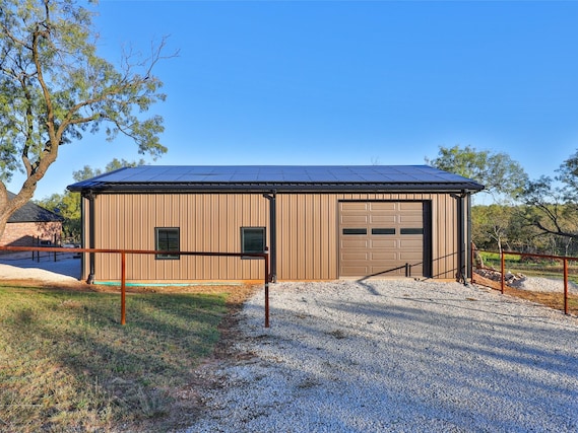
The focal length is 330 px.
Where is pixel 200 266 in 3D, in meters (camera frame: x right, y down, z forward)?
(-2.44, 1.37, 9.18)

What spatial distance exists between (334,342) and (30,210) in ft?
79.6

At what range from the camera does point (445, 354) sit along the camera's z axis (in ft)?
13.6

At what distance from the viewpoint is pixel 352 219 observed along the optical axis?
9533mm

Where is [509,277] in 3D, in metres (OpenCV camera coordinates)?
(6.90, 1.91, 10.61)

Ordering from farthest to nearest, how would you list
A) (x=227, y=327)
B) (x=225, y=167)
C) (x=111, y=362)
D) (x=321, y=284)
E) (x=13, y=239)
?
(x=13, y=239) > (x=225, y=167) > (x=321, y=284) > (x=227, y=327) > (x=111, y=362)

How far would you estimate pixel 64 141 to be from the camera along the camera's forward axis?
10417 mm

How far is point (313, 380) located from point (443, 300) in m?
4.89

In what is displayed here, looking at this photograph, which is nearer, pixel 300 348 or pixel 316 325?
pixel 300 348

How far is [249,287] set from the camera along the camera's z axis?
8.68 meters

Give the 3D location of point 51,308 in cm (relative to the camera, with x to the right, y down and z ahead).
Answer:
(-424, 165, 590)

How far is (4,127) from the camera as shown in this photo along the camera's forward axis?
8.91 metres

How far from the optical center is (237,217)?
9.26 meters

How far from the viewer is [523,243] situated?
23173 mm

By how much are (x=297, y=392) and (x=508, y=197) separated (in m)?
24.9

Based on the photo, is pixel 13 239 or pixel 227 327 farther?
pixel 13 239

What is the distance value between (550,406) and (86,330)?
5.42 metres

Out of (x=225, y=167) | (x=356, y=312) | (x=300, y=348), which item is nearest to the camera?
(x=300, y=348)

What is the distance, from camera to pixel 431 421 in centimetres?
266

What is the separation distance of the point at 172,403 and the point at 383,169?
10846 millimetres

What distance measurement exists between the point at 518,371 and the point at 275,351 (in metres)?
2.70

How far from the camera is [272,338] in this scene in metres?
4.70

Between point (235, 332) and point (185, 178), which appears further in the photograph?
point (185, 178)
